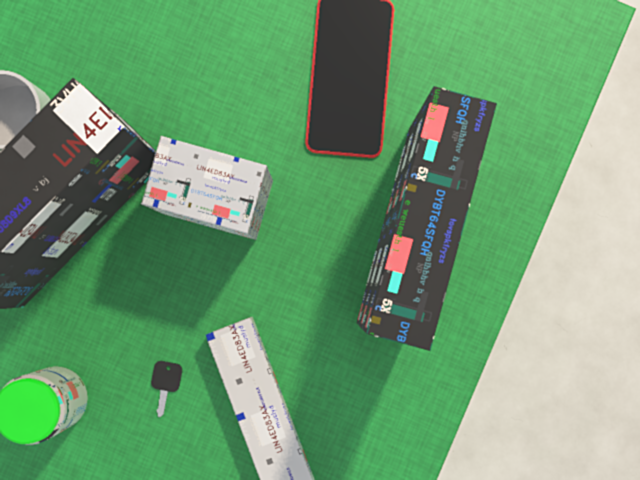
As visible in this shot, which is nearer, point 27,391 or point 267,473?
point 27,391

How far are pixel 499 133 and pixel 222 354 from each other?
33.9 centimetres

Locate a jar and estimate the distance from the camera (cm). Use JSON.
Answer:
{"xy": [41, 405], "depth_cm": 115.3}

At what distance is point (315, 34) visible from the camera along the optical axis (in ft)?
4.258

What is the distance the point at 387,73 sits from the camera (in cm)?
129.6

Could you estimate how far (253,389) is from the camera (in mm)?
1254

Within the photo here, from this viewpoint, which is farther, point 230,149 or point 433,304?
point 230,149

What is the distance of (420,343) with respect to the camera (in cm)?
101.7

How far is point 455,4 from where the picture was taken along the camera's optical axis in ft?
4.285

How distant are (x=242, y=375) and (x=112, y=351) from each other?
13.4 cm

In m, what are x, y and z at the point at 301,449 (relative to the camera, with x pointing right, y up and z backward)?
(-0.017, -0.196, -1.267)

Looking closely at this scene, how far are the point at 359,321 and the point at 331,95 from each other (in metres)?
0.225

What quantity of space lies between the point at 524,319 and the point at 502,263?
2.315 ft

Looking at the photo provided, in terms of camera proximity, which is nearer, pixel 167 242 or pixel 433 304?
pixel 433 304

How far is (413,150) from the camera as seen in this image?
1067 millimetres

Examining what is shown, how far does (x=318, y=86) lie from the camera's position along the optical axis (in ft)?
4.249

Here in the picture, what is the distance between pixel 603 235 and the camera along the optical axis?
1.990m

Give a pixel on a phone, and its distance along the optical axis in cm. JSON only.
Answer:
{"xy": [350, 77], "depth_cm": 129.5}

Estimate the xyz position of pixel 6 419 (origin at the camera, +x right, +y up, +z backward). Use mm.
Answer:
(-267, -153, -1153)
